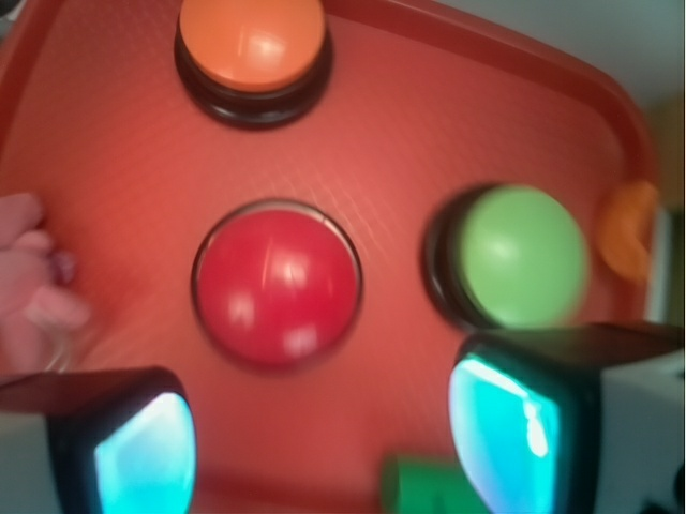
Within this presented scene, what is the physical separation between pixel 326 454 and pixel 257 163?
0.161m

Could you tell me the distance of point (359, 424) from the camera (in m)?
0.190

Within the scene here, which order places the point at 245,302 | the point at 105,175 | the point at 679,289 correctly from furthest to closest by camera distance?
the point at 679,289
the point at 105,175
the point at 245,302

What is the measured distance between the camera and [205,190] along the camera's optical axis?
0.187 meters

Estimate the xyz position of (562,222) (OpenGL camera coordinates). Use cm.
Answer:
(12.2, 2.0, -17.6)

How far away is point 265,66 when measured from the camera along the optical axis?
0.542 feet

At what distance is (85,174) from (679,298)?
0.385 meters

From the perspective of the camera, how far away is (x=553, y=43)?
0.210 meters

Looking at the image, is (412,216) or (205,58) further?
(412,216)

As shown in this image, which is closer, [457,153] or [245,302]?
[245,302]

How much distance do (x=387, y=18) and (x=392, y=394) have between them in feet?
0.711

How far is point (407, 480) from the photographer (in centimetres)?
17.2

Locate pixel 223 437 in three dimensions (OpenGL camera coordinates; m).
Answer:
(-0.053, -0.091, -0.180)

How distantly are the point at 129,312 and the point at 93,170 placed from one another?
0.253 ft

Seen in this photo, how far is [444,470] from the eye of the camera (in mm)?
177

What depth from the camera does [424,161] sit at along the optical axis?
20.5 centimetres

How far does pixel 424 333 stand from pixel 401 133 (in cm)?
11.6

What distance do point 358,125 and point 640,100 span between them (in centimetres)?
20.4

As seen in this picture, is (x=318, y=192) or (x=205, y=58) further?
(x=318, y=192)

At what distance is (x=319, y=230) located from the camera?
0.164 m

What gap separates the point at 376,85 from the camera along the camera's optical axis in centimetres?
20.4

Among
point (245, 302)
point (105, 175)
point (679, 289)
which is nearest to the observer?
point (245, 302)

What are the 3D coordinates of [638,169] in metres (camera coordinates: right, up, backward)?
(0.208, 0.061, -0.216)
